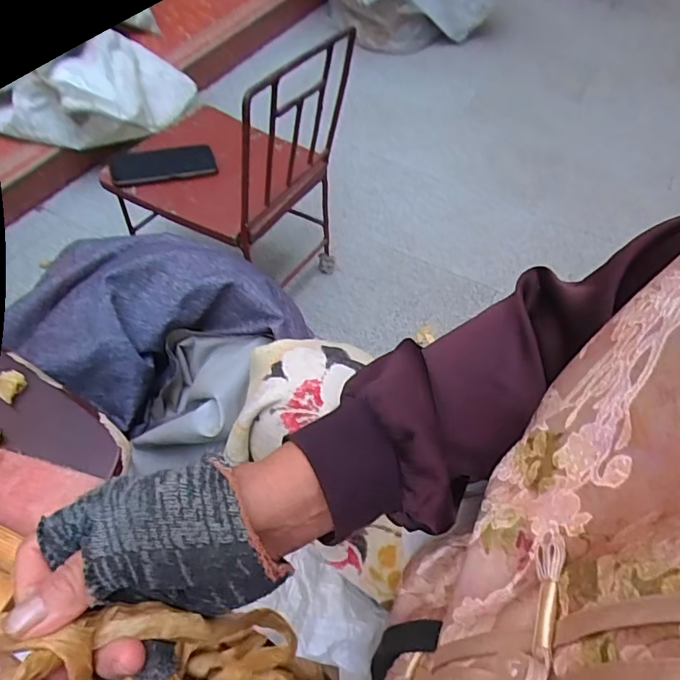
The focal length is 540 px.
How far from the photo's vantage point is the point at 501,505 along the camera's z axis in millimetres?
236

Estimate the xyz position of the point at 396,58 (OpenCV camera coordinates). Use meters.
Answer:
(0.189, -0.939, 1.784)

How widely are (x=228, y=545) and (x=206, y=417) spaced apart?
0.323m

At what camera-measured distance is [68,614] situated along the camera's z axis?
221mm

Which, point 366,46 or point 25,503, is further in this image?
point 366,46

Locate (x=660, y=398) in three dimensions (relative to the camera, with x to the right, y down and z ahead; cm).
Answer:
(11.6, 2.1, 19.5)

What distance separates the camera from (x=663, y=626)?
117 millimetres

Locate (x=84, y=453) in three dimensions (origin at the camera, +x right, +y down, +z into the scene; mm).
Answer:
(-192, 85, 402)

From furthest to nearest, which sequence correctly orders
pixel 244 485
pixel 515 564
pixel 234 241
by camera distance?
pixel 234 241, pixel 244 485, pixel 515 564

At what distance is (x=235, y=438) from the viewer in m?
0.436

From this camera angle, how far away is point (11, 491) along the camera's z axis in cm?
38.2

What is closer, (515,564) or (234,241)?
(515,564)

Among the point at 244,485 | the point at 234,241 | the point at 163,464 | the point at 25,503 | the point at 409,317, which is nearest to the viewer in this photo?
the point at 244,485

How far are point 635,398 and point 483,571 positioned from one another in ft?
0.299

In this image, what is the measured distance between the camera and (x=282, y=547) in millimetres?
268

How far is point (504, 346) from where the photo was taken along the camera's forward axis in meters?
0.318

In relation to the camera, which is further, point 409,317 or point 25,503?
point 409,317

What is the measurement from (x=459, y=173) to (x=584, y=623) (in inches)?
53.94

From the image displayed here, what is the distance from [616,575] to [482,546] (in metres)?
0.087

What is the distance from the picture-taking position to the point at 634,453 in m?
0.197

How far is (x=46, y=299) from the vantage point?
724mm

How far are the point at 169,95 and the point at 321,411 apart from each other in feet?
4.183

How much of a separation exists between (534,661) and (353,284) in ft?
3.310
